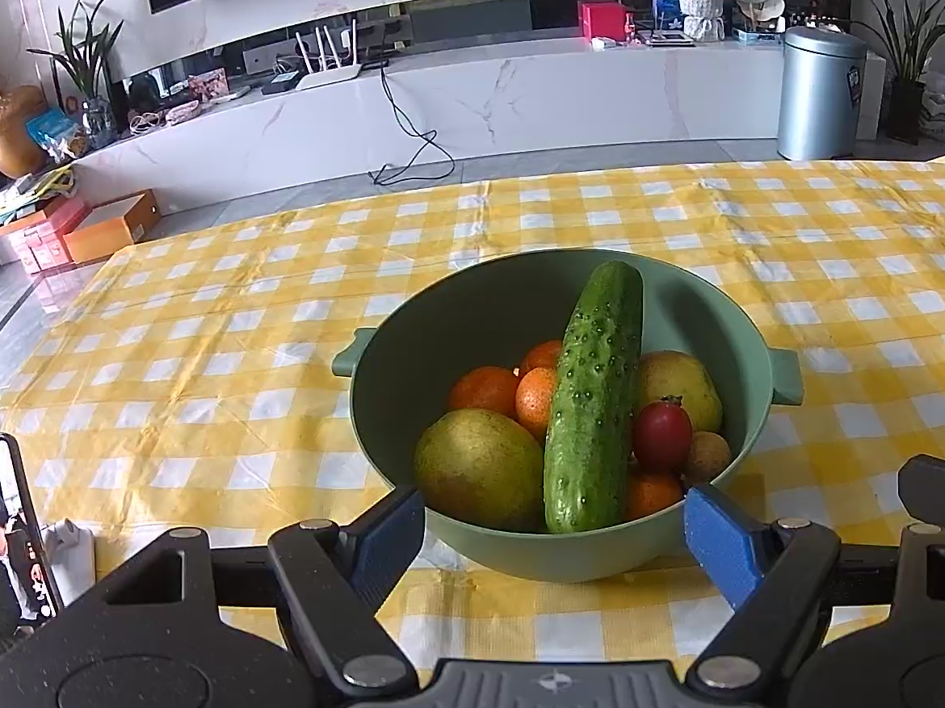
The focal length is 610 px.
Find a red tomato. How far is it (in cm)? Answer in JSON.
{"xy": [661, 431], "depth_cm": 25.8}
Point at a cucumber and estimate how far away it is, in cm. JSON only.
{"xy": [589, 438], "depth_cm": 24.1}
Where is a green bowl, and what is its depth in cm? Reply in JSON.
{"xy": [485, 314], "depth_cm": 35.1}
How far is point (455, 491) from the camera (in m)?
0.26
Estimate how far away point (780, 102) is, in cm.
163.5
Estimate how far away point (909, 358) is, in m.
0.37
